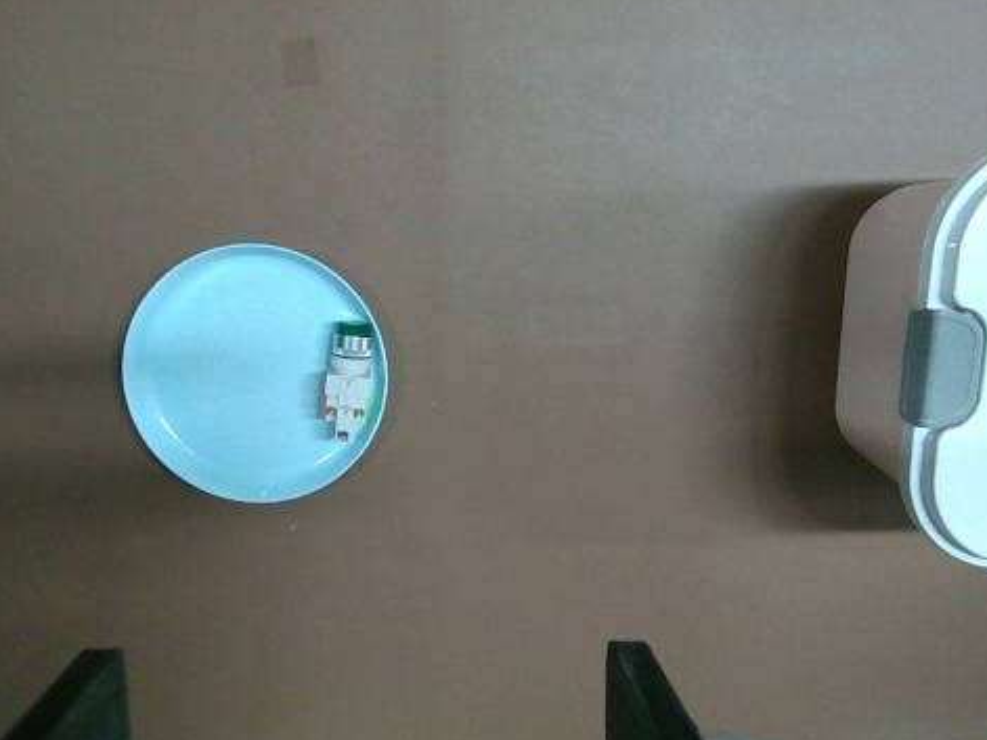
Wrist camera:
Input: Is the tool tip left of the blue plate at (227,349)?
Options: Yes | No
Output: No
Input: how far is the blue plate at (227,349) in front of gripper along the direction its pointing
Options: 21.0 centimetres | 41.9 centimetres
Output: 41.9 centimetres
